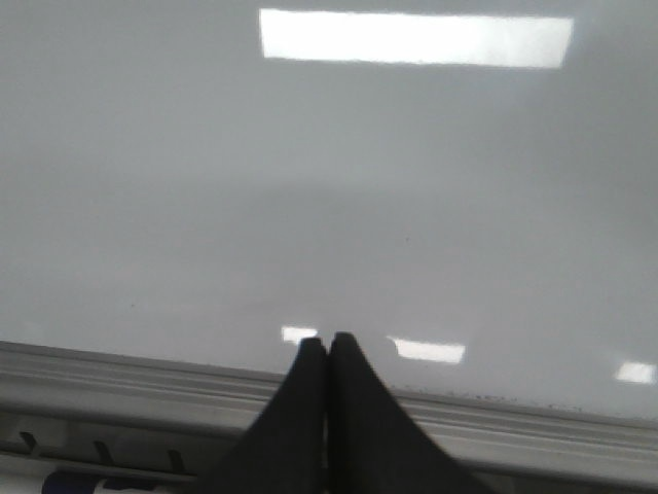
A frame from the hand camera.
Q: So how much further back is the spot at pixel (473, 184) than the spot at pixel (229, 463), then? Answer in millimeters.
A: 163 millimetres
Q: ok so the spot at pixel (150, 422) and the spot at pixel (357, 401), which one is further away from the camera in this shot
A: the spot at pixel (150, 422)
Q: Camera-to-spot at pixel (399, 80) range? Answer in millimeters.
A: 226 millimetres
